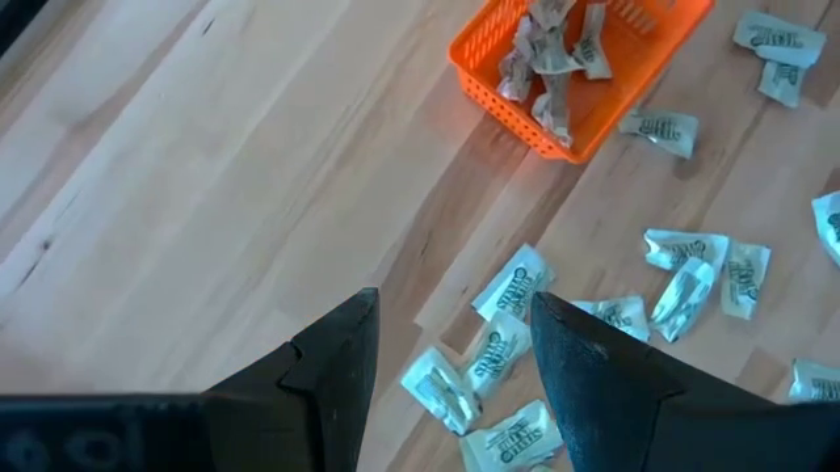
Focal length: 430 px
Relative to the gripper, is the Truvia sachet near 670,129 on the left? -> No
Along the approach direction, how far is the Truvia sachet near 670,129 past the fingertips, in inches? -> Approx. 9.5 in
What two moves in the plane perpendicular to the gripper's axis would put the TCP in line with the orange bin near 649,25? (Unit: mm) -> Right: 161 mm and up: 99 mm
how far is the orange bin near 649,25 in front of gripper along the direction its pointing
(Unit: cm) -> Approx. 26.2 cm
